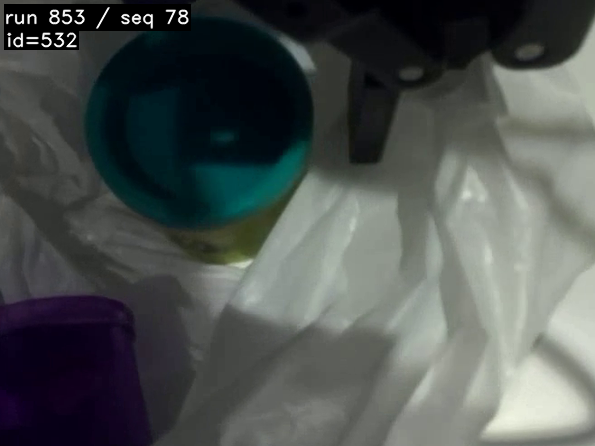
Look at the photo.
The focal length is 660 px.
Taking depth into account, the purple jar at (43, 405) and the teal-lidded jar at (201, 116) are 7.1 cm apart.
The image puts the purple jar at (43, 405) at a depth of 14.2 cm.
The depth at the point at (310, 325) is 13.4 cm.
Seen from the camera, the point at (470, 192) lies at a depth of 12.0 cm.
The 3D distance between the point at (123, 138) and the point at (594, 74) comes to 14.8 cm.
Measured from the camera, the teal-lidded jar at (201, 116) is 14.6 cm away.
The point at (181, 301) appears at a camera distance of 17.9 cm.
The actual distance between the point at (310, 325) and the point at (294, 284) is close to 1.1 cm.
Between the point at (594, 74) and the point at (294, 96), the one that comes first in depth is the point at (294, 96).
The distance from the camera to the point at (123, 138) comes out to 14.4 cm.
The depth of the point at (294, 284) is 14.2 cm.
